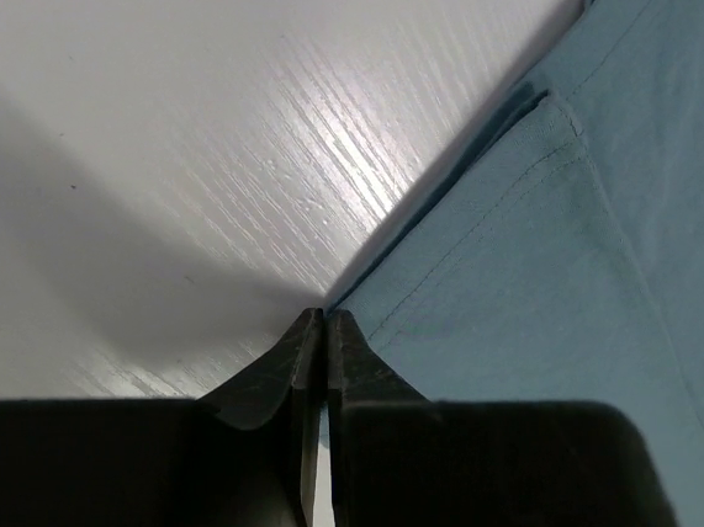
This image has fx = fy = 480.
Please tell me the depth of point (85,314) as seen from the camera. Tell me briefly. Somewhere near 11.9 centimetres.
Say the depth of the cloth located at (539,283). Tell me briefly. I'd estimate 17.6 centimetres.
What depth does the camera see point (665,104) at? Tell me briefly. I'd say 17.4 centimetres.
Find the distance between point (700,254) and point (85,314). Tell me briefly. Roughly 24.3 centimetres in a straight line.
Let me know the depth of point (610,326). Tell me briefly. I'd say 20.2 centimetres.
